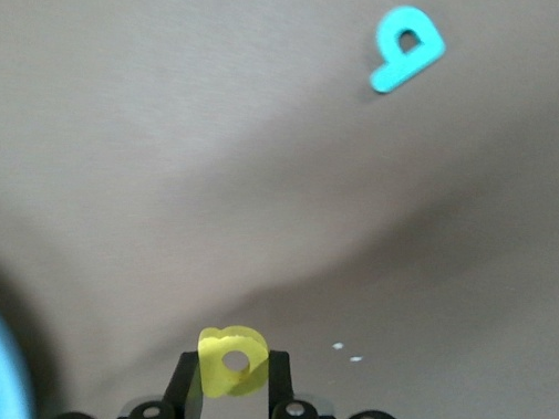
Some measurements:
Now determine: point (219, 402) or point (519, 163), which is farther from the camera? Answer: point (219, 402)
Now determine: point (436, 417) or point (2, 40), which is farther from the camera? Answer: point (436, 417)
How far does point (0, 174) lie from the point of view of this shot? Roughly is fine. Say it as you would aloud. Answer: eight inches
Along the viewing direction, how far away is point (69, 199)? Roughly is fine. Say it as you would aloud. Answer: eight inches
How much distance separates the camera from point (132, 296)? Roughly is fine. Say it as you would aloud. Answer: eight inches
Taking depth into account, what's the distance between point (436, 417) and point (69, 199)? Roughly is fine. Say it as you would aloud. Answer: eight inches
